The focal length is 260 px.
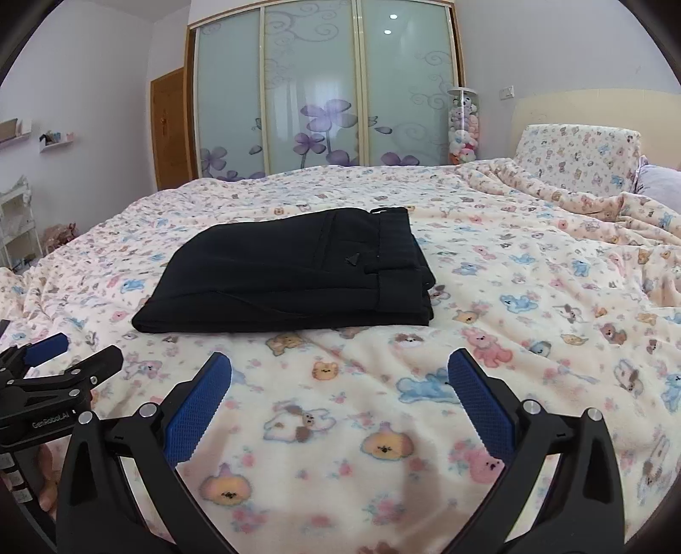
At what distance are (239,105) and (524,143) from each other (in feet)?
7.093

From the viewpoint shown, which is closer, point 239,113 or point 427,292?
point 427,292

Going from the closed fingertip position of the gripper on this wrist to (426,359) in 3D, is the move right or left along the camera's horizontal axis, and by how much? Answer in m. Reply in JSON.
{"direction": "right", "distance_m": 0.061}

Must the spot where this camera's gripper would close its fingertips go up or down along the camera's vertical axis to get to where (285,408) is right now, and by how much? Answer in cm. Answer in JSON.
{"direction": "down", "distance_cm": 4.6}

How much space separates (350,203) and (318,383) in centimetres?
52.4

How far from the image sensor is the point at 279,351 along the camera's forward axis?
0.216 meters

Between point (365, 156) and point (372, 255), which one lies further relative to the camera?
point (365, 156)

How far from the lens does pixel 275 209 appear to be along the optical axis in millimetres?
581

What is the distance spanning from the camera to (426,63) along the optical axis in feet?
5.222

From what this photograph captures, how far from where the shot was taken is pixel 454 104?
159.0 centimetres

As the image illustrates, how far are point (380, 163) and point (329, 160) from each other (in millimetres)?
425

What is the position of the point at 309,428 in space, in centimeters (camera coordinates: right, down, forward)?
(-1.8, 8.8, 13.5)

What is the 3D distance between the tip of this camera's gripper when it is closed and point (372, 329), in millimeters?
91

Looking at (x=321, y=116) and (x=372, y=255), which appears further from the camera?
(x=321, y=116)

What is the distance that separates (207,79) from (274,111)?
0.819m

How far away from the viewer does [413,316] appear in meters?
0.227

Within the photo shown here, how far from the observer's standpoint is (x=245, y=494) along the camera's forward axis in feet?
0.299

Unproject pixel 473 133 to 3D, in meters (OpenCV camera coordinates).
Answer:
(1.010, -1.098, 1.602)

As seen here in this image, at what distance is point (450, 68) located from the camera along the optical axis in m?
1.584

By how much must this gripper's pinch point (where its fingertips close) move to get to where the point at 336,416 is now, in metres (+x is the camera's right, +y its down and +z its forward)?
(-0.004, 0.048, 0.014)

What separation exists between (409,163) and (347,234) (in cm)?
202.2

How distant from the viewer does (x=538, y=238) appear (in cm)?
37.2

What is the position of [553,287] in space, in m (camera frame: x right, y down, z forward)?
(0.273, 0.012, 0.255)

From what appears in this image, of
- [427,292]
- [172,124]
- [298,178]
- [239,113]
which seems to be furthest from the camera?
[172,124]

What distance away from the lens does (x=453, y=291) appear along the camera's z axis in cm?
26.1

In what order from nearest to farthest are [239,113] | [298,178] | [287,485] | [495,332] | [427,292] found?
1. [287,485]
2. [495,332]
3. [427,292]
4. [298,178]
5. [239,113]

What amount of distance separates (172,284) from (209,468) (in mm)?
238
